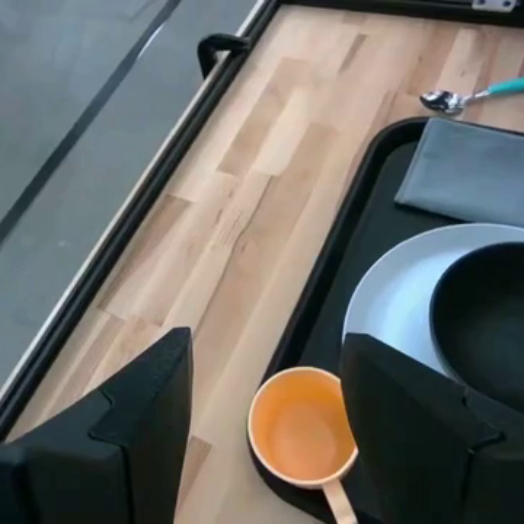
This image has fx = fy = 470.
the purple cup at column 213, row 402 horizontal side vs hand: no purple cup in this image
cup position in the image: column 304, row 431
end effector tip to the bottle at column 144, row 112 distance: bottle not visible
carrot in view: N
